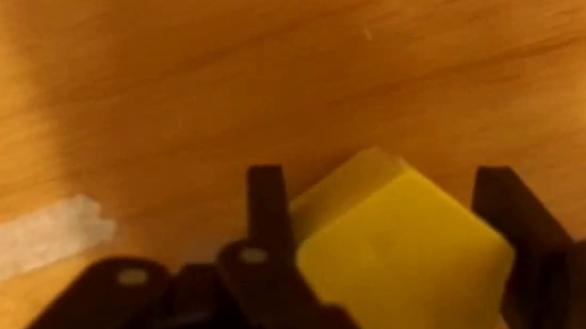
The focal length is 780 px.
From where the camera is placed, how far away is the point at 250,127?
18.3 cm

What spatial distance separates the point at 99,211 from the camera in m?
0.18

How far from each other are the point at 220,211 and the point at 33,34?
60 millimetres

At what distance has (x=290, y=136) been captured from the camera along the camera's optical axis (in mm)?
183

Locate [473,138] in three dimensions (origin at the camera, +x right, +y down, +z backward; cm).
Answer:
(4.2, -0.6, -18.5)

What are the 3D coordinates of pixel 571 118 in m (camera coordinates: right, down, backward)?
(0.064, -0.011, -0.185)

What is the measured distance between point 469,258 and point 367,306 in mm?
21

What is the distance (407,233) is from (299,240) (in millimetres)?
20

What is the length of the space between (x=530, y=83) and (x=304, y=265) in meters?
0.07

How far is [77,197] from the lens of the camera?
0.18 meters

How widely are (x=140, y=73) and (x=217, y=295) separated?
0.08 meters

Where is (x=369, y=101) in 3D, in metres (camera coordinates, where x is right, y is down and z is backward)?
(0.018, -0.015, -0.183)

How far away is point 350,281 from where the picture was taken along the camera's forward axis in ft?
0.49

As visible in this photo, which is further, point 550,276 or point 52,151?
point 52,151

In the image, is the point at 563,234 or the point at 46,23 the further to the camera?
the point at 46,23

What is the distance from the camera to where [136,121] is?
0.18 metres

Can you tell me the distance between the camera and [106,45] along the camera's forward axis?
180mm

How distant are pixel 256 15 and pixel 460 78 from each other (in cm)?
5.0

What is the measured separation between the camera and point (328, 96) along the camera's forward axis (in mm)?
183

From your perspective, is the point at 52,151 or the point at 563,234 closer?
the point at 563,234

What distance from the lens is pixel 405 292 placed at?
149 mm
